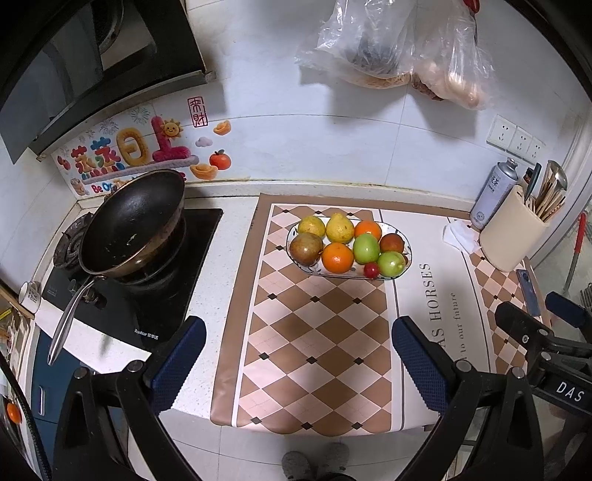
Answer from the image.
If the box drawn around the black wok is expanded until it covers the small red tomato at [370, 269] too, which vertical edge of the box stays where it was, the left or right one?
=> left
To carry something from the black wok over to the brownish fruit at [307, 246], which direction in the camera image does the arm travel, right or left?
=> right
